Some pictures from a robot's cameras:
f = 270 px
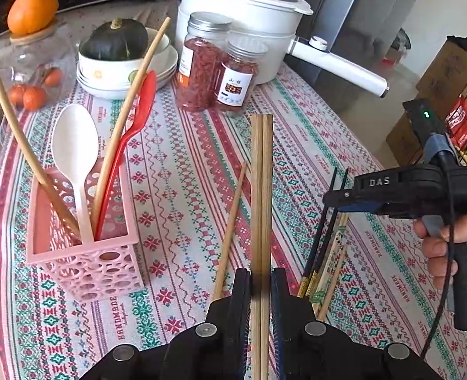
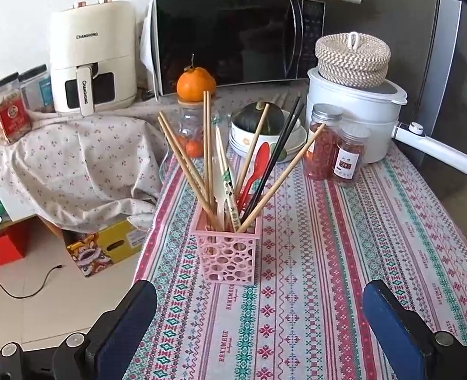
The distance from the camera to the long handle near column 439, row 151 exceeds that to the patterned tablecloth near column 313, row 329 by 176 mm.
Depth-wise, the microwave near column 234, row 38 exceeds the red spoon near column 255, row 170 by 256 mm.
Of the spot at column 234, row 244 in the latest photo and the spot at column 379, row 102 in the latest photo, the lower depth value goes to the spot at column 234, row 244 in the latest photo.
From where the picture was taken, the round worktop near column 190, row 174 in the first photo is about 324 mm away.
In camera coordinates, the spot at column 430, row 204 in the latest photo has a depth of 465 mm.
